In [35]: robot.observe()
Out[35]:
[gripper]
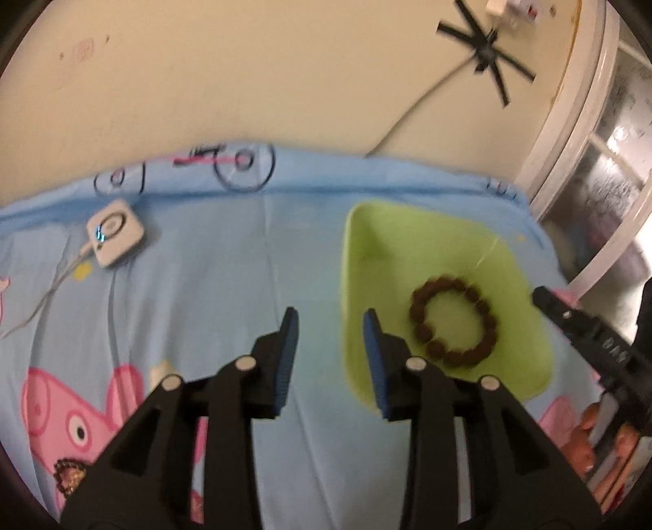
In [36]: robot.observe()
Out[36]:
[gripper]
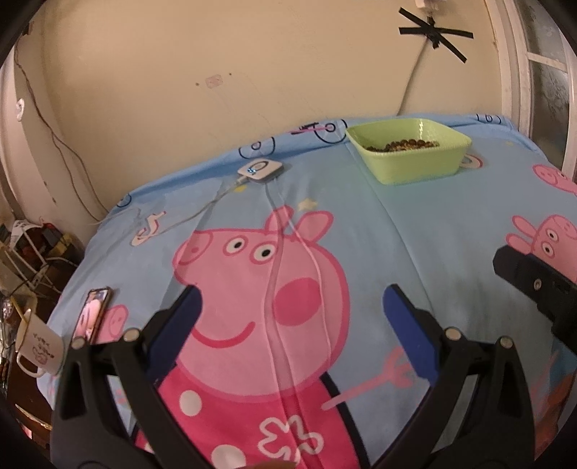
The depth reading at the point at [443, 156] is 23.0 centimeters.
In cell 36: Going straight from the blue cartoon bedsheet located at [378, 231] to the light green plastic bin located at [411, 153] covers 10.7 centimeters.
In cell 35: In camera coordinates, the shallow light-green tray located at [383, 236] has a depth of 22.6 centimeters.
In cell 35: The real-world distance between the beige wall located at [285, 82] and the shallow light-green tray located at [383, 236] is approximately 20.2 centimeters.
